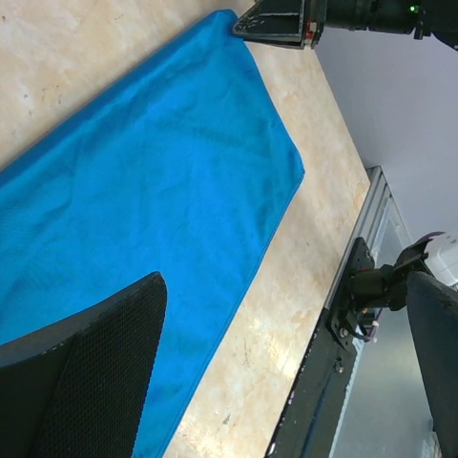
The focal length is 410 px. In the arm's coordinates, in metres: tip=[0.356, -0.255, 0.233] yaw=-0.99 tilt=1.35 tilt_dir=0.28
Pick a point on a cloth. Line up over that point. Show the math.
Cloth: pixel (152, 190)
Spot straight below the gripper: (25, 320)
Error right in the picture ≈ 0.083 m
Error up in the picture ≈ 0.124 m
Picture right, in the arm's axes = (cos(yaw), sin(yaw)) = (cos(-0.99), sin(-0.99)) = (0.549, -0.836)
Picture up, in the arm's axes = (-sin(yaw), cos(yaw)) = (0.836, 0.549)
Move = error right * picture right + error up * picture up = 0.083 * (0.549, -0.836) + 0.124 * (0.836, 0.549) = (0.149, -0.001) m
Goal = tip + move = (0.356, -0.255) + (0.149, -0.001) = (0.505, -0.256) m
Distance to move = sqrt(0.149^2 + (-0.001)^2) = 0.149 m
Lined up before moving (within 0.02 m)? 0.149 >= 0.02, so no
